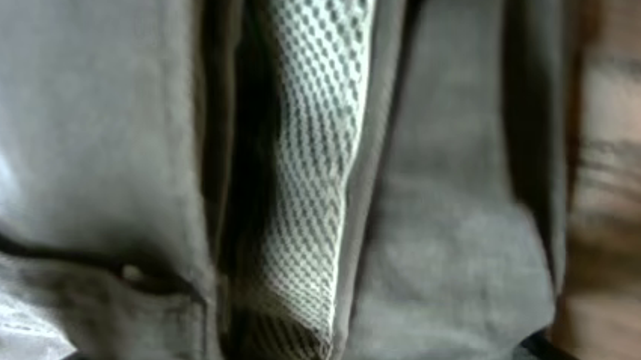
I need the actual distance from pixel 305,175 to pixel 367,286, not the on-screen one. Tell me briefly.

Between pixel 305,175 and pixel 367,286, the distance is 1.1 inches.

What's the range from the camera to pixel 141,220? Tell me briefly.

From the viewpoint of this photo, pixel 141,220 is 3.4 inches away.

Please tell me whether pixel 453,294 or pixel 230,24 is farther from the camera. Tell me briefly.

Between pixel 453,294 and pixel 230,24, the object deeper in the scene is pixel 453,294.

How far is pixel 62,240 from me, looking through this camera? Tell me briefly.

The z-distance from the camera to pixel 62,240 is 3.7 inches.

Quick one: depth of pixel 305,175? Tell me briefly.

From the lens, pixel 305,175 is about 3.0 inches away.

